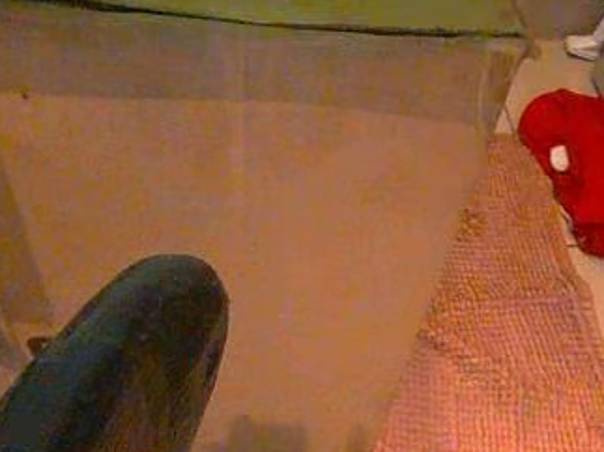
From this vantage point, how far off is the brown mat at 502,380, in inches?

29.0 in

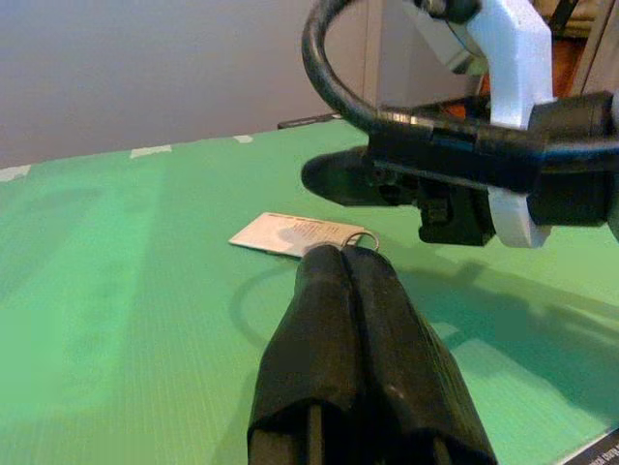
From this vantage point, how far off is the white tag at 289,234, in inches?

11.3 in

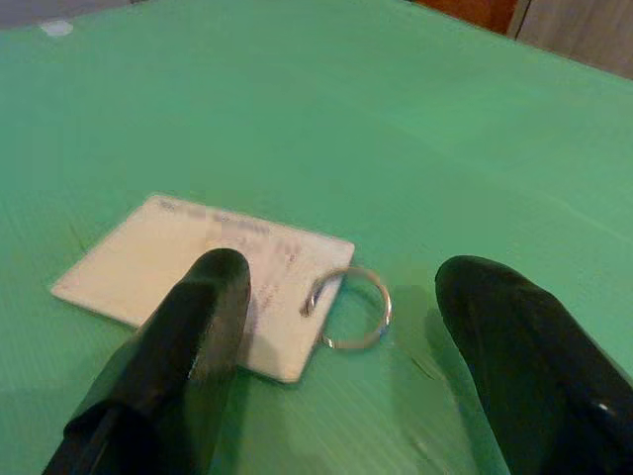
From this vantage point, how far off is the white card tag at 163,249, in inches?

5.4 in

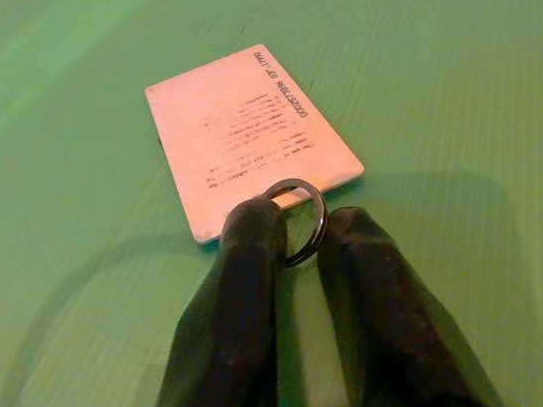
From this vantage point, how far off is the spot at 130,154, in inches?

6.0 in

